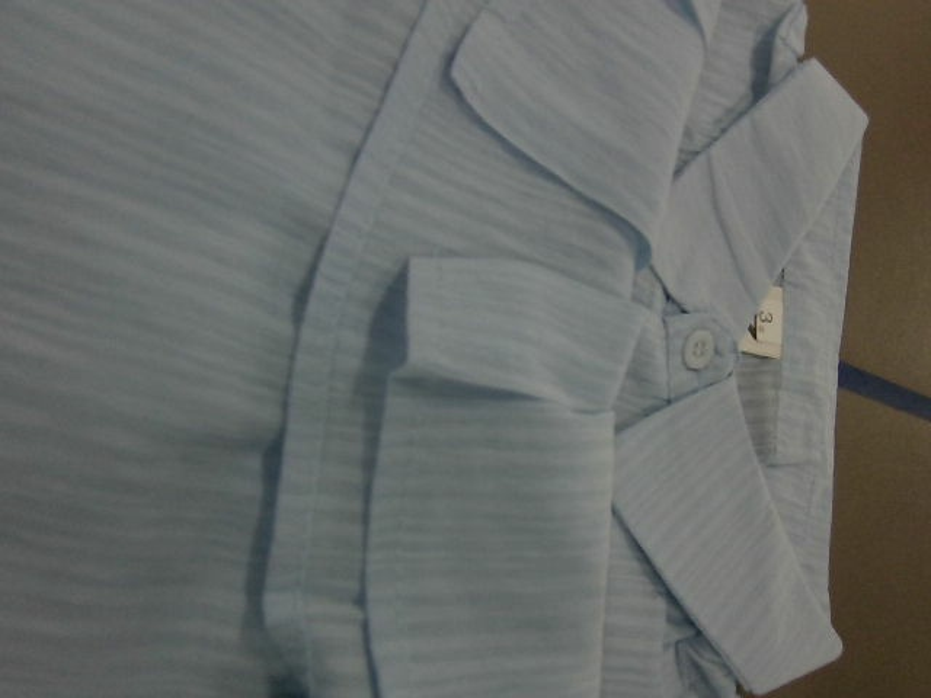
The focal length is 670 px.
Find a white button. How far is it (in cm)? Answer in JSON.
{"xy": [700, 342], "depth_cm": 20.8}
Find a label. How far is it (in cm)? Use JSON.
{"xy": [761, 341], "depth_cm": 22.9}
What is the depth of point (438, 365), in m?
0.158
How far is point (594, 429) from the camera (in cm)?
17.7
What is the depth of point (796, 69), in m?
0.243
